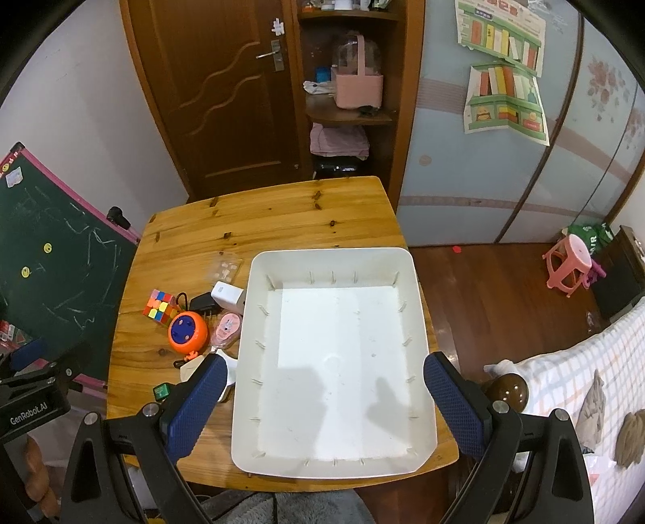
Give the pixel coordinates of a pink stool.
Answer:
(569,259)

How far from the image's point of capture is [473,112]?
0.615 metres

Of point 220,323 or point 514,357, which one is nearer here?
point 220,323

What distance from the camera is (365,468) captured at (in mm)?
251

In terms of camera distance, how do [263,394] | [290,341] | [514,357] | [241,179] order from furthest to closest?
[241,179] > [514,357] > [290,341] > [263,394]

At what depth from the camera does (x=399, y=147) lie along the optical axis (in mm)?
763

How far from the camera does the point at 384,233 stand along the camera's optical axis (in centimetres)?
50.3

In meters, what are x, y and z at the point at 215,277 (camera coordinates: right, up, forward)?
(-0.222, 0.015, 0.466)

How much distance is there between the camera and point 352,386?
0.352m

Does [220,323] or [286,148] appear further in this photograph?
[286,148]

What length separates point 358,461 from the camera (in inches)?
11.37

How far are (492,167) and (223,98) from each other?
141.0 centimetres

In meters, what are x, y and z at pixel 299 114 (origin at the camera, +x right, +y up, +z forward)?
(-0.151, 0.962, 1.166)

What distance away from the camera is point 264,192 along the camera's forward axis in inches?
23.20

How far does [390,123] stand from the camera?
732mm

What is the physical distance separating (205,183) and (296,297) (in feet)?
4.966

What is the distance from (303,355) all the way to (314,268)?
5.56 inches

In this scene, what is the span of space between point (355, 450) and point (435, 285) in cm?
105.3
